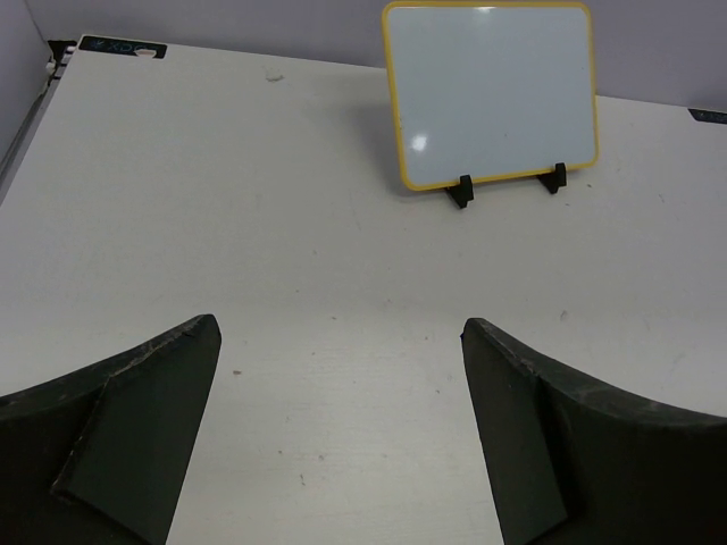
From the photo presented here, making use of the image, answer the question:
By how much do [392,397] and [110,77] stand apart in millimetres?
537

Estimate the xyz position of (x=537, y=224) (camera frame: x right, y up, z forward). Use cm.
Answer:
(23.0, 6.6, 55.9)

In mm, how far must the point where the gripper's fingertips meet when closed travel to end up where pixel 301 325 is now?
290

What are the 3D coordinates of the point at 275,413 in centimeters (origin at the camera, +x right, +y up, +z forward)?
(-6.9, -11.9, 38.6)

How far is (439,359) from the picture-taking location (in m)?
0.44

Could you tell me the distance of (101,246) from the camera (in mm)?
444

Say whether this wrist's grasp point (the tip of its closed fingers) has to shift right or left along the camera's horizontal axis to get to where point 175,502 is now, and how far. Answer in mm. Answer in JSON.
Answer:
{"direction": "left", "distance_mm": 43}

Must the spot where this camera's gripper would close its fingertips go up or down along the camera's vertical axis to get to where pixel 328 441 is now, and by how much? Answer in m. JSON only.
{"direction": "down", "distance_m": 0.124}

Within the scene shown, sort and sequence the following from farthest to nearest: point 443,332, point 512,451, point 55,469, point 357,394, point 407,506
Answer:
point 443,332, point 357,394, point 407,506, point 512,451, point 55,469

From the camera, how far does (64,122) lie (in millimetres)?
521

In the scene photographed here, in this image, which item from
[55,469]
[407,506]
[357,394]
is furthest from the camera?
[357,394]

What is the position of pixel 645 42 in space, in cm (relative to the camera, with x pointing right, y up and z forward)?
(44.7, 36.0, 67.7)

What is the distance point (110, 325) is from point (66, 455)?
37.2cm

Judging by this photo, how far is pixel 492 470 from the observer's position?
0.12 meters

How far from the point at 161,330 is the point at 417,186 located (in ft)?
1.04

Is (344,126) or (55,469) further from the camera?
(344,126)

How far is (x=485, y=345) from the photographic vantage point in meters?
0.12

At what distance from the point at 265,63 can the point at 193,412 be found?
62.2 cm

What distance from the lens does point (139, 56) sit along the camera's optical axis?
23.83 inches

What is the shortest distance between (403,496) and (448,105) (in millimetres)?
422

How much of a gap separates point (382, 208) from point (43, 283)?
13.99 inches

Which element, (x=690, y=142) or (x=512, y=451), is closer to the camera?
(x=512, y=451)

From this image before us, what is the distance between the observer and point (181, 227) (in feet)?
1.54

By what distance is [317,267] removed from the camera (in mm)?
472

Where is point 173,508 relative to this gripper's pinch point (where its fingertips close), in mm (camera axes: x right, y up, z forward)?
(-43, -45, -32)

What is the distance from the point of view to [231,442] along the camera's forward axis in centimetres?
36.8

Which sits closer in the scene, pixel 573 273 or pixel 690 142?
pixel 573 273
